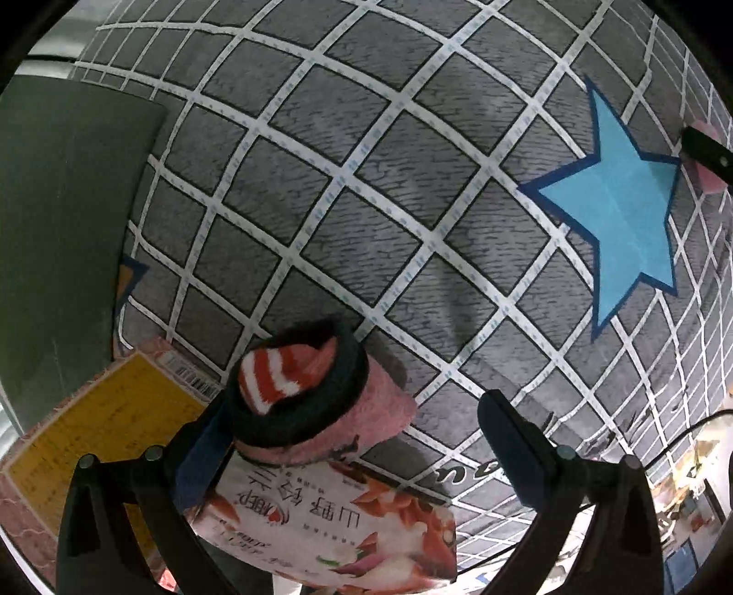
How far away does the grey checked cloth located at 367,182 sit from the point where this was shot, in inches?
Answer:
That's 3.5 in.
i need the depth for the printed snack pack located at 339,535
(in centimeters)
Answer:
It's 10.0 cm away.
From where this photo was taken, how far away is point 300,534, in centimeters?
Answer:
Its depth is about 9.0 cm.
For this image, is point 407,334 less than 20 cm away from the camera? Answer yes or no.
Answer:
yes
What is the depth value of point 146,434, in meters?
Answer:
0.084 m.
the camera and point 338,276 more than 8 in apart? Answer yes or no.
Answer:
no
